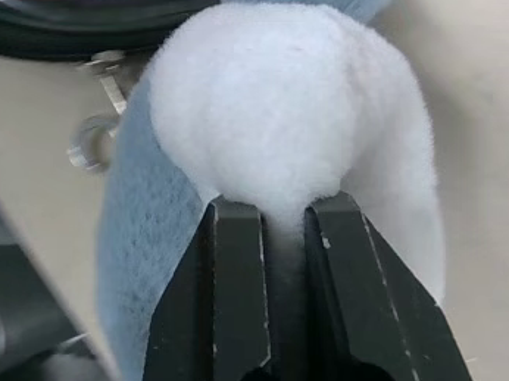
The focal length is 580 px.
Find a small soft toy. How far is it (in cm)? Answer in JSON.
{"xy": [274, 105], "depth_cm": 8.6}
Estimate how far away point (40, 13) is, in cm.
15.7
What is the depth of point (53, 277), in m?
0.173
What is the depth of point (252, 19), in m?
0.097
